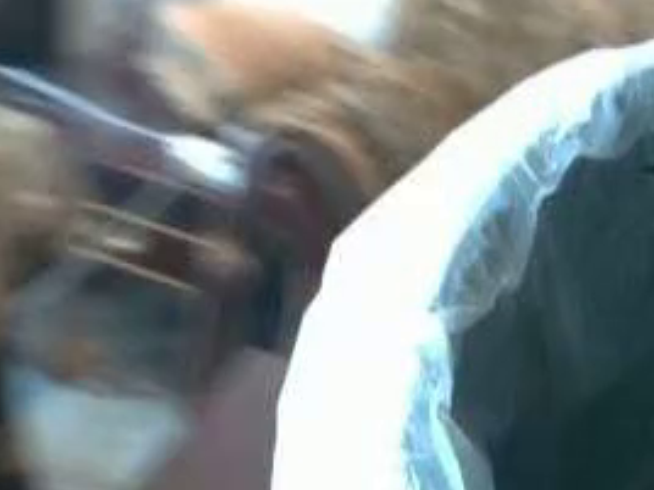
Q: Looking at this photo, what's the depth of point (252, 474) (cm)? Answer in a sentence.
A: Its depth is about 93 centimeters.
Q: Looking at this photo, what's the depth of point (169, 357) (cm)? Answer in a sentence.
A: Its depth is about 213 centimeters.
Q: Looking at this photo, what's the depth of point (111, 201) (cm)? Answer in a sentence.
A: Its depth is about 181 centimeters.
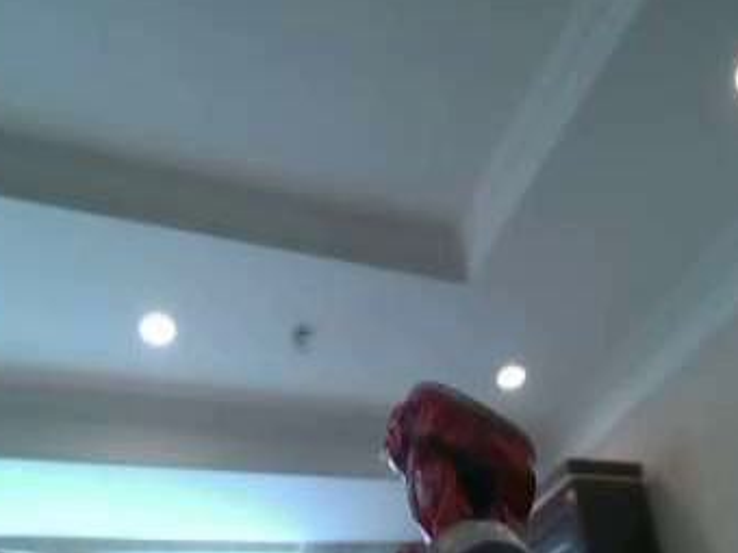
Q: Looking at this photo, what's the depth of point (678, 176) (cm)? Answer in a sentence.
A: Its depth is about 242 centimeters.
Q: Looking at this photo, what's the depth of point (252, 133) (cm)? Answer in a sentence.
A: Its depth is about 228 centimeters.
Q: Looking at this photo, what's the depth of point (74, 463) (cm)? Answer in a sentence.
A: Its depth is about 287 centimeters.
